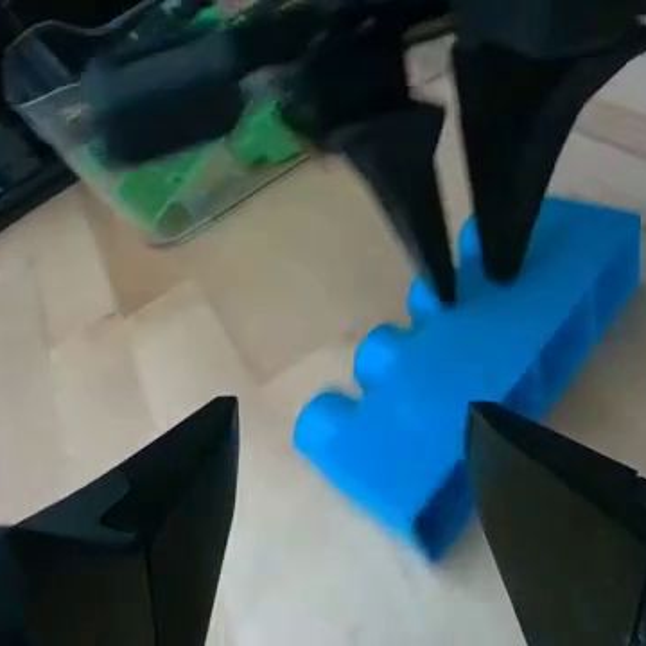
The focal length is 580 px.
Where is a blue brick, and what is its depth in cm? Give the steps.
Location: (499, 349)
Endpoints: (409, 298), (552, 401)
Size in pixels = √((552 - 409)² + (401 - 298)²) = 176 px
Physical size ≈ 5.6 cm
Distance = focal length × physical size / size in pixels = 580 × 5.6 / 176 = 18.5 cm
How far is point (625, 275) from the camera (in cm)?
19.2
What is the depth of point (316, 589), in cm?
18.2
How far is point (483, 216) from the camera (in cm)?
18.4
